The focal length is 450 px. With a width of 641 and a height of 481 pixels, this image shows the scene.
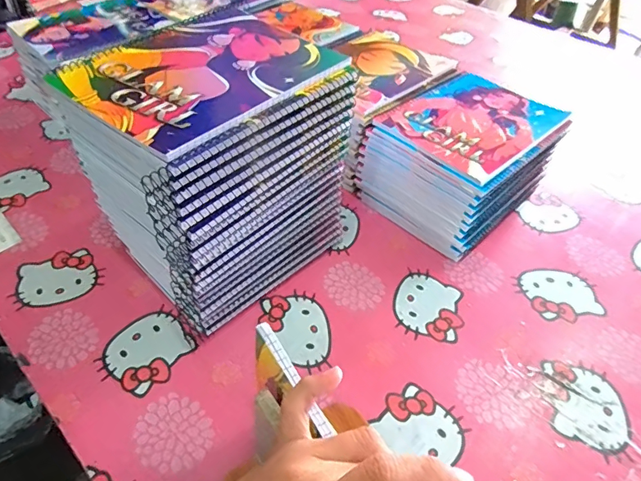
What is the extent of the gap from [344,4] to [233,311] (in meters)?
0.96

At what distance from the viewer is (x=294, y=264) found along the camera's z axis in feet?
1.61

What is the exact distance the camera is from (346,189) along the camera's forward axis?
1.957ft

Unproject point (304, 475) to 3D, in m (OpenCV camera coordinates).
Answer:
(-0.008, 0.106, 0.201)

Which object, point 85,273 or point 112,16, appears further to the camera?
point 112,16

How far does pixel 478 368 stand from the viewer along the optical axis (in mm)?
445

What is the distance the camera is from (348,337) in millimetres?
453

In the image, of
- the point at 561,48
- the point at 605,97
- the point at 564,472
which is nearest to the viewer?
the point at 564,472

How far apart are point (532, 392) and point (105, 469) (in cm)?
38.4

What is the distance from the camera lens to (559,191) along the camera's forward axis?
0.66 m

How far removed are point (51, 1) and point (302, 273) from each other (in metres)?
0.93

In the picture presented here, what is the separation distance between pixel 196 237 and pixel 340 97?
174mm

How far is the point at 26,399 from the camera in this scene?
3.368ft

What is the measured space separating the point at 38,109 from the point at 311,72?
22.27 inches

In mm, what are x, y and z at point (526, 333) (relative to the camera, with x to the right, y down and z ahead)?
(212, 97, 479)

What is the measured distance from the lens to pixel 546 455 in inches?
15.55

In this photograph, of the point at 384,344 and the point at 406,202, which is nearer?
the point at 384,344

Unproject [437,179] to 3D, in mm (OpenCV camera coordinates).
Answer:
(124, -65, 489)

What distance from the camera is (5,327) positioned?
1.399 feet

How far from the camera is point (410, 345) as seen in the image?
45.7 cm

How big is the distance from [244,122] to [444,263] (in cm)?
31.9

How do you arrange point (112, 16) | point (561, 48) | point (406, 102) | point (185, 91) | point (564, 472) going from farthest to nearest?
point (561, 48) > point (112, 16) > point (406, 102) > point (564, 472) > point (185, 91)

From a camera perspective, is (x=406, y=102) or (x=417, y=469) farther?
(x=406, y=102)
